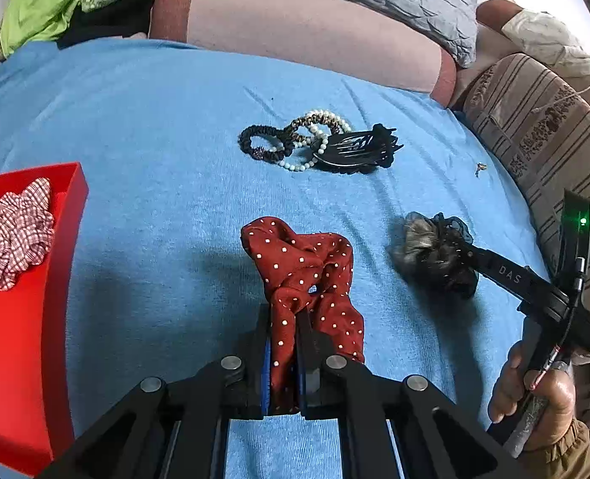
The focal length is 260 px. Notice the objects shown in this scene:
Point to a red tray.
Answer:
[9,362]

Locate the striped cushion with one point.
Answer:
(549, 164)

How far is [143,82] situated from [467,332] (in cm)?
52.4

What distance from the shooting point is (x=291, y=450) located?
0.126 m

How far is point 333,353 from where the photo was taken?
0.083m

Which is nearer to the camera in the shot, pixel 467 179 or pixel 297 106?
pixel 297 106

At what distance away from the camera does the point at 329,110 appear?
35.5 centimetres

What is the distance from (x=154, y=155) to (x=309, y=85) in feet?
0.975

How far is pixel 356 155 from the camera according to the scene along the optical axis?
0.272m

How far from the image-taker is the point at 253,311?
0.568ft

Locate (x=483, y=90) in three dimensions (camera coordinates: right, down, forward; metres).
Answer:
(0.531, -0.416, 0.494)

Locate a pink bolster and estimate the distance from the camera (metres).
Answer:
(306,32), 0.425 metres

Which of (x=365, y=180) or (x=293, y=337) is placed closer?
(x=293, y=337)

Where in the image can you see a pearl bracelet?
(319, 142)

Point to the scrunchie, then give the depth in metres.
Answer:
[306, 274], 0.112 metres

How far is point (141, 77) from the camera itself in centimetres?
28.8

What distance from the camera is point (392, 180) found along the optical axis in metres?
0.307

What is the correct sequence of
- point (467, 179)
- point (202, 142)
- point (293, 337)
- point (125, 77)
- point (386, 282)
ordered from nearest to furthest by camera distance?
point (293, 337) < point (386, 282) < point (202, 142) < point (125, 77) < point (467, 179)

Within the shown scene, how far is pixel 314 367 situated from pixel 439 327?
0.642 ft

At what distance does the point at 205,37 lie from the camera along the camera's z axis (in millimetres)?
398

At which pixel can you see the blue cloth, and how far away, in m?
(158,129), 0.241 m

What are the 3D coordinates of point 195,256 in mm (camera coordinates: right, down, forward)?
(-74, 12, 183)

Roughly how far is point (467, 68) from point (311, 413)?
2.893 feet
